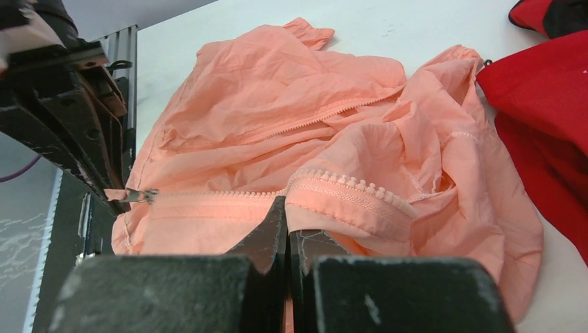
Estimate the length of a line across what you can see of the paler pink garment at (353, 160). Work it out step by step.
Actual size ≈ 49.7 cm
Edges: (153, 127), (522, 188)
Size in pixels = √((522 − 153)² + (188 − 127)²) = 374 px
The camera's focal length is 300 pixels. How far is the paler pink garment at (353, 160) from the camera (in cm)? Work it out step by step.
Depth = focal length × actual size / size in pixels = 300 × 49.7 / 374 = 39.9 cm
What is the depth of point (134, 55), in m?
0.625
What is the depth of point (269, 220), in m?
0.108
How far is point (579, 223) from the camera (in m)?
0.271
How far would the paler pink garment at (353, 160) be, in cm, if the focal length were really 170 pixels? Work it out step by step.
Depth = focal length × actual size / size in pixels = 170 × 49.7 / 374 = 22.6 cm
